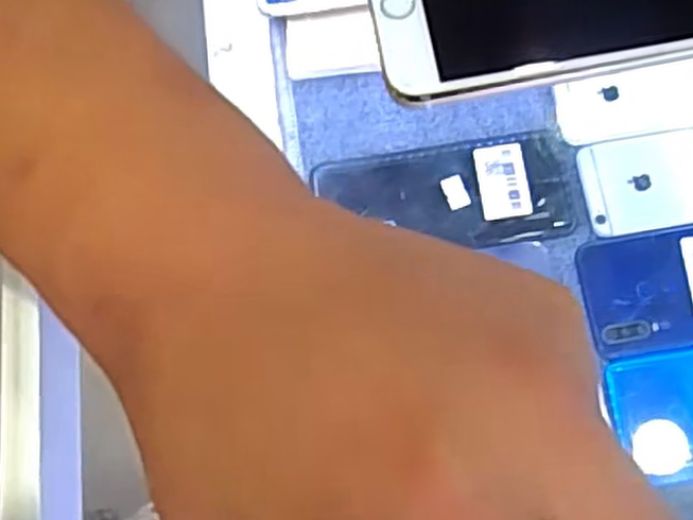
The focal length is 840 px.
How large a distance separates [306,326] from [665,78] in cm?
45.2

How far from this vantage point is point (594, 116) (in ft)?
1.771

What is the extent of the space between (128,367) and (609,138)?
429 millimetres

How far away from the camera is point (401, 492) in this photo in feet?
0.412

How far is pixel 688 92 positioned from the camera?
53.0 cm

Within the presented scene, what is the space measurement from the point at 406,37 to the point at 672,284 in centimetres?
30.9

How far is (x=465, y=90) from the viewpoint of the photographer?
0.252 metres

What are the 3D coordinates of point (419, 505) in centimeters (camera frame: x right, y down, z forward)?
(1.1, 3.6, 12.4)

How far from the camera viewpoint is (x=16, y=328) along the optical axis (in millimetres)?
267

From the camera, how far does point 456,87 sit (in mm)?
251

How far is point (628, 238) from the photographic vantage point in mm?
509

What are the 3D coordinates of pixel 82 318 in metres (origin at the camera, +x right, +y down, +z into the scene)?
(-0.055, 0.012, 0.188)

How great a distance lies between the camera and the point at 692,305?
490 mm

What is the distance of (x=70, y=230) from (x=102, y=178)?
1.3cm

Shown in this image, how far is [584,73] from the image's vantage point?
25.1 centimetres

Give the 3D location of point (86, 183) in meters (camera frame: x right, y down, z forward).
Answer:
(-0.053, -0.016, 0.186)

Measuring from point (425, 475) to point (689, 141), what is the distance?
0.467 m
